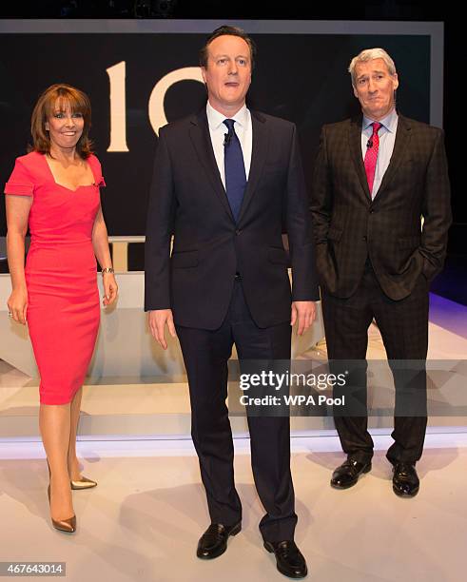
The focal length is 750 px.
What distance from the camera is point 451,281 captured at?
8172 mm

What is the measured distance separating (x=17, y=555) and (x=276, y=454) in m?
0.97

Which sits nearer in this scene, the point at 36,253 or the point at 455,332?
the point at 36,253

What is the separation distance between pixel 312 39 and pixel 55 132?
3.95m

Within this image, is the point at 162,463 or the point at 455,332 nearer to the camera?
the point at 162,463

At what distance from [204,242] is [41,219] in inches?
28.3

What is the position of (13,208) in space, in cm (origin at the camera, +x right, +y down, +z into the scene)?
(-81, -30, 276)

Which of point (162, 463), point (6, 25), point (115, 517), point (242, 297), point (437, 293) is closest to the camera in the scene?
point (242, 297)

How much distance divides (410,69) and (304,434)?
3.78 metres

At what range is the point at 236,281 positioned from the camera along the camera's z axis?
2.45 meters

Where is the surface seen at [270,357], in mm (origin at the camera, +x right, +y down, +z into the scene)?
(124, 221, 2496)

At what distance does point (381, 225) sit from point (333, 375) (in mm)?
730

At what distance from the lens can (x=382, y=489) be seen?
317 centimetres

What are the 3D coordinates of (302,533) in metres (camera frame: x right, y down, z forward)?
(0.26, 0.90, 2.76)

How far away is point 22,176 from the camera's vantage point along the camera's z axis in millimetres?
2750

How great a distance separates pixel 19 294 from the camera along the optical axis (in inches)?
109

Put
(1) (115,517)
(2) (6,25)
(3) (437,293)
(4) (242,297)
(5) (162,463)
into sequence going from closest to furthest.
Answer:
(4) (242,297), (1) (115,517), (5) (162,463), (2) (6,25), (3) (437,293)

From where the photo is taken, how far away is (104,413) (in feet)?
12.5

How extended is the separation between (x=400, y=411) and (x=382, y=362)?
48 cm

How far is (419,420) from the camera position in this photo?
127 inches

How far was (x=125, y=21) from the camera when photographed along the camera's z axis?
6.15 meters

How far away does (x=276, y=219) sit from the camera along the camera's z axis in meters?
2.49

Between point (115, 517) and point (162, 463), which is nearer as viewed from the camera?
point (115, 517)
